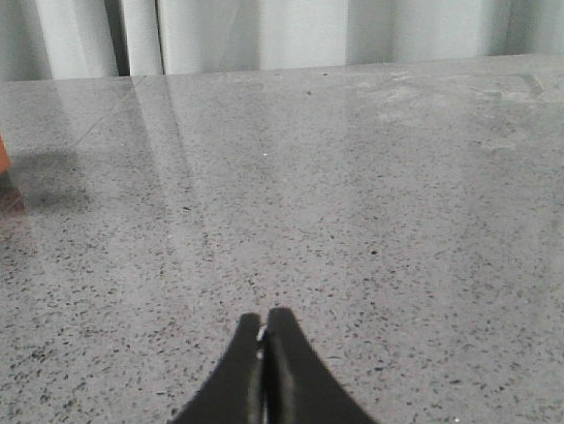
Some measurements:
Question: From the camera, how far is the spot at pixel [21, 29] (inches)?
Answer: 25.7 in

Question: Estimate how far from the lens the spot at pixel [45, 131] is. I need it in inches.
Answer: 18.8 in

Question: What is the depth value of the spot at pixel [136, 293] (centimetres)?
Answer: 25.5 cm

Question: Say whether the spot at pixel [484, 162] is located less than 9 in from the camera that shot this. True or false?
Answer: false

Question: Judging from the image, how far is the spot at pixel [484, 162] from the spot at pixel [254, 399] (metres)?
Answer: 0.331 m

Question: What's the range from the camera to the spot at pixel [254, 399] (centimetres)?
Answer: 7.9 cm

